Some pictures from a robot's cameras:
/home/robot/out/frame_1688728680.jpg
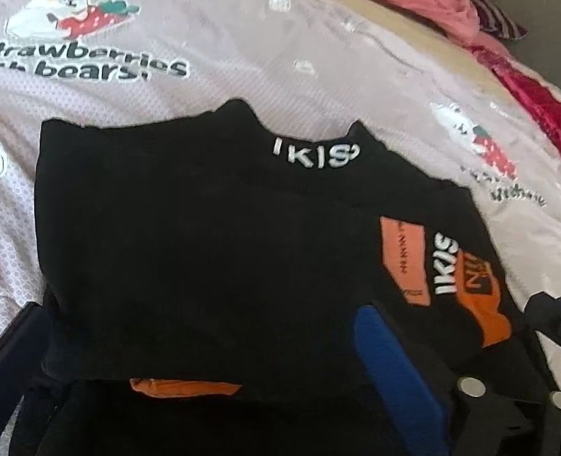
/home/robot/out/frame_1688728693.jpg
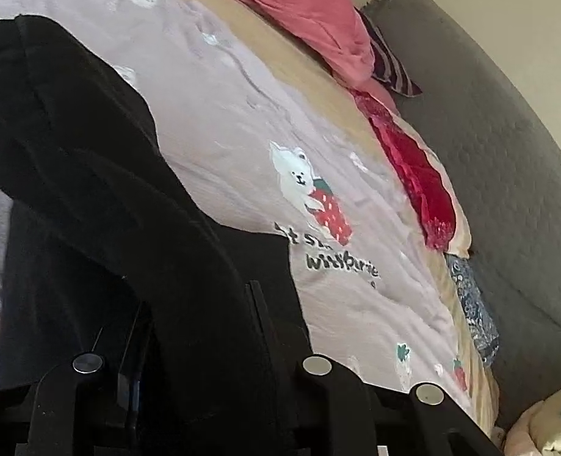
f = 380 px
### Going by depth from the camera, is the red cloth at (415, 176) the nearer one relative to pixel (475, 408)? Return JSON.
{"estimate": false}

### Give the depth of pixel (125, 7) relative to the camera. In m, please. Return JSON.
{"estimate_m": 0.407}

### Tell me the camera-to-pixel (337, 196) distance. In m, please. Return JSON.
{"estimate_m": 0.598}

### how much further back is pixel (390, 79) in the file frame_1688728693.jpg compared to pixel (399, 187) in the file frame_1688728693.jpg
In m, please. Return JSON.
{"estimate_m": 0.465}

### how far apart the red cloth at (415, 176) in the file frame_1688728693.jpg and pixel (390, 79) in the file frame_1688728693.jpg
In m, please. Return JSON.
{"estimate_m": 0.617}

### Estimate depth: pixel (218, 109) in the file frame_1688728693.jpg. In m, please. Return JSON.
{"estimate_m": 0.459}

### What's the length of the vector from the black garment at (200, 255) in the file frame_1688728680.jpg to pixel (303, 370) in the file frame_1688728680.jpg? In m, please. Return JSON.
{"estimate_m": 0.086}

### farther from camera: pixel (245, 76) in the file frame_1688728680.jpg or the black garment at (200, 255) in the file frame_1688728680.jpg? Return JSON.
{"estimate": "pixel (245, 76) in the file frame_1688728680.jpg"}

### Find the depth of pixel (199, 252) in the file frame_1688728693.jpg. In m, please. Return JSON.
{"estimate_m": 0.104}

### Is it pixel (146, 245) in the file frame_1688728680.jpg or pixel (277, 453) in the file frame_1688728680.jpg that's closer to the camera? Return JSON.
{"estimate": "pixel (277, 453) in the file frame_1688728680.jpg"}

